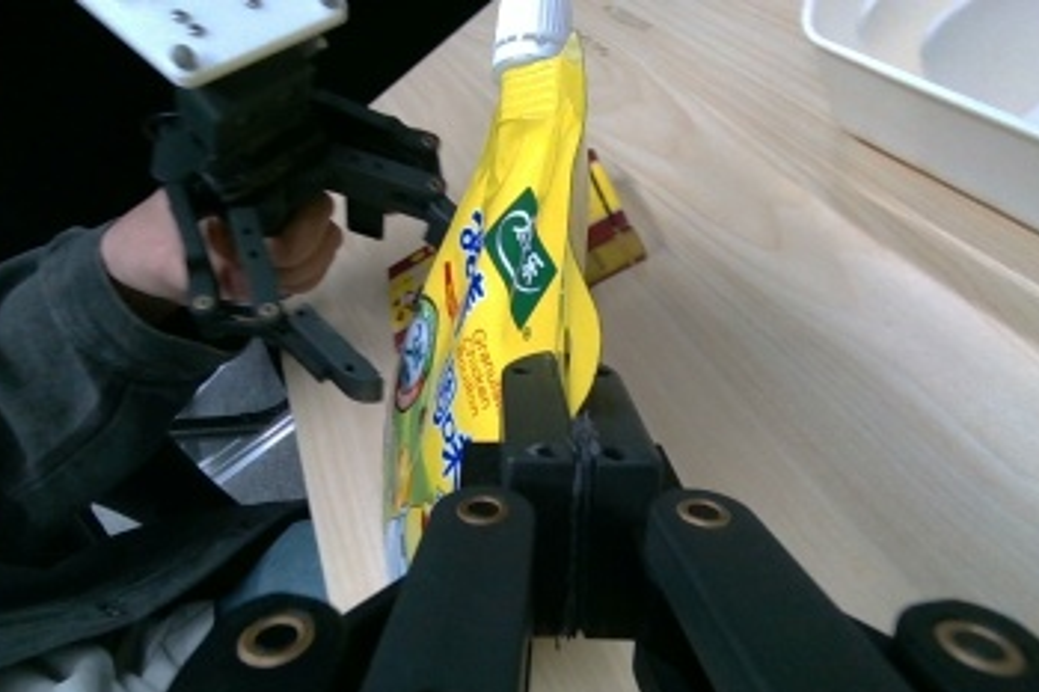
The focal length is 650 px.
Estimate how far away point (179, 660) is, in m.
0.395
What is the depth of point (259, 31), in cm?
21.1
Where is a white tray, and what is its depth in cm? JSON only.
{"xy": [1001, 132], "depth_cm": 18.1}
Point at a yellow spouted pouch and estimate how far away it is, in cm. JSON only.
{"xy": [506, 304], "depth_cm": 12.9}
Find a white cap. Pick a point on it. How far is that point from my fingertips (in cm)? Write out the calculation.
Where the fingertips would meet: at (540, 394), depth ≈ 11.2 cm
White cap: at (529, 37), depth ≈ 16.1 cm
Ahead = object depth - fingertip depth = 16.1 - 11.2 = 4.9 cm
Right of the fingertips ≈ 0.1 cm
Down from the fingertips ≈ -8.7 cm
Total distance = √(ahead² + right² + down²) = √(4.9² + 0.1² + (-8.7)²) = 10.0 cm
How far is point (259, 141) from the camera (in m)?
0.249
